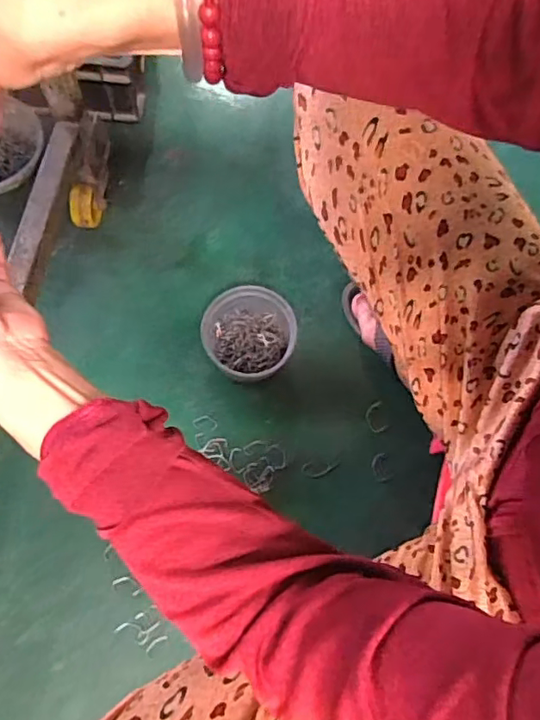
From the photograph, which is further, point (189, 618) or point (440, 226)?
point (440, 226)

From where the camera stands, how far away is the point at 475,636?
20.5 cm

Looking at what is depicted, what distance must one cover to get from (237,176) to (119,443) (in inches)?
24.75

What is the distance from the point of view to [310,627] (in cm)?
25.9

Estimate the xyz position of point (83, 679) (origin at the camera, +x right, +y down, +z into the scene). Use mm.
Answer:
(-204, 351, 620)

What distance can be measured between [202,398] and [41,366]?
0.402m

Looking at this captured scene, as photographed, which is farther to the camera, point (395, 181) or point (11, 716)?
point (11, 716)

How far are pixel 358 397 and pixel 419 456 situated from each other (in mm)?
104

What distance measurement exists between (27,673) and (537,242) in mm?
669

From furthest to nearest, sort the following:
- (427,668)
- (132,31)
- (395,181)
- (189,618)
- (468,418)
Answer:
(468,418), (395,181), (189,618), (132,31), (427,668)

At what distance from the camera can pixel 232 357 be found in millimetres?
716

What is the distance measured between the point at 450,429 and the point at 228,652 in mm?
308

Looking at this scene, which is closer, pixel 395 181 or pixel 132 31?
pixel 132 31

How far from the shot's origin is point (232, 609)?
280 mm

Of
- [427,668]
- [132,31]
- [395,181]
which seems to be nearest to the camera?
[427,668]

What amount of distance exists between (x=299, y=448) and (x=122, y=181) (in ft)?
1.530

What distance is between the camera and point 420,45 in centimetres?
26.9

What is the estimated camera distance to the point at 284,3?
0.253 metres

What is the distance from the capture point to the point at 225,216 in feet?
2.692

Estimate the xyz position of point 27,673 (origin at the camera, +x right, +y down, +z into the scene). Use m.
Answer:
(-0.264, 0.342, 0.615)

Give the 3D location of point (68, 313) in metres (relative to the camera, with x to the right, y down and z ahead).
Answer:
(-0.268, -0.063, 0.749)

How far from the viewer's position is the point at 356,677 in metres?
0.217

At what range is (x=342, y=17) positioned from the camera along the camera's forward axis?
261 millimetres
